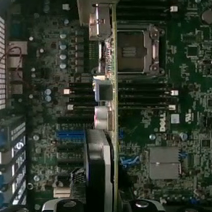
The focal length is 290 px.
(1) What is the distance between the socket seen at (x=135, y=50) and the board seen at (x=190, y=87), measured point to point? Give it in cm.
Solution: 9 cm
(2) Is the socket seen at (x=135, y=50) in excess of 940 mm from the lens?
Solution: no
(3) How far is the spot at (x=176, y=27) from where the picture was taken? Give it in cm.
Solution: 41 cm
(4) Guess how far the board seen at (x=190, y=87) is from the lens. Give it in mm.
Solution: 415 mm
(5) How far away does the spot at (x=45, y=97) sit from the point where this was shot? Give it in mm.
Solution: 395 mm
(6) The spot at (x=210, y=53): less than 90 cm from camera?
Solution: yes
